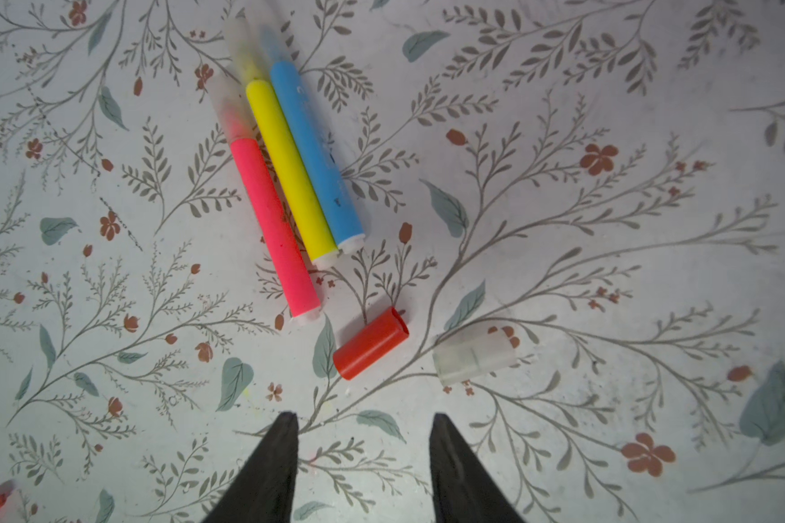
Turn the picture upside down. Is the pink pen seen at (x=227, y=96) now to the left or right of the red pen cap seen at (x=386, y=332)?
right
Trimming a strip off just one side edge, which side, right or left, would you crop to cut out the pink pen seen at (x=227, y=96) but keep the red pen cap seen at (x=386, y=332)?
left
